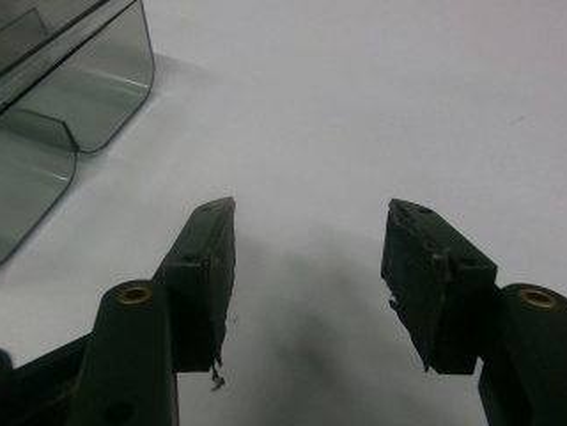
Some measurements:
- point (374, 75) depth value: 8 in
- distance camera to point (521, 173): 7 in
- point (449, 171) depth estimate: 7 in
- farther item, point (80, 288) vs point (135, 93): point (135, 93)
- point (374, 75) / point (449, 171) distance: 3 in
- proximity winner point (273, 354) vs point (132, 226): point (273, 354)
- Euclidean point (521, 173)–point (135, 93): 7 in
